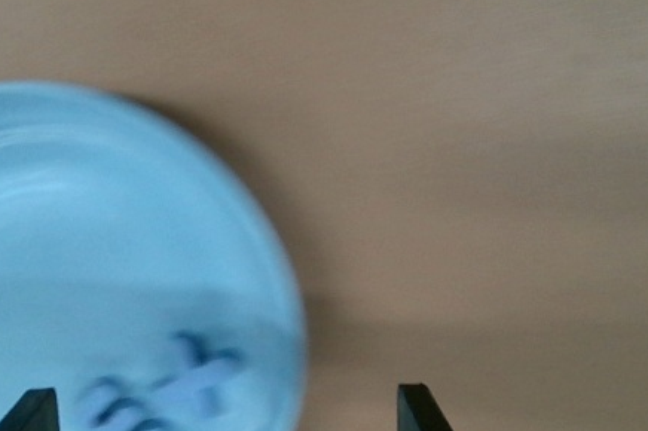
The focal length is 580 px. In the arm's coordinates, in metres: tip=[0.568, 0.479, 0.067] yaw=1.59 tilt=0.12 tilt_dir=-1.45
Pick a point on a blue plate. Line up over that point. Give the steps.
Blue plate: at (18, 238)
Where the gripper would land: (255, 324)
Offset right in the image ≈ -0.094 m
Offset up in the image ≈ 0.032 m
Image right, in the arm's axes = (cos(yaw), sin(yaw)) = (cos(1.59), sin(1.59)) = (-0.019, 1.000)
Image up, in the arm's axes = (-sin(yaw), cos(yaw)) = (-1.000, -0.019)
Move = offset right × image right + offset up × image up = -0.094 × (-0.019, 1.000) + 0.032 × (-1.000, -0.019) = (-0.030, -0.095) m
Goal = tip + move = (0.568, 0.479) + (-0.030, -0.095) = (0.538, 0.384) m
Length of the move = √((-0.030)² + (-0.095)²) = 0.100 m
Lined up before the move (within 0.02 m)? 0.100 ≥ 0.02, so no
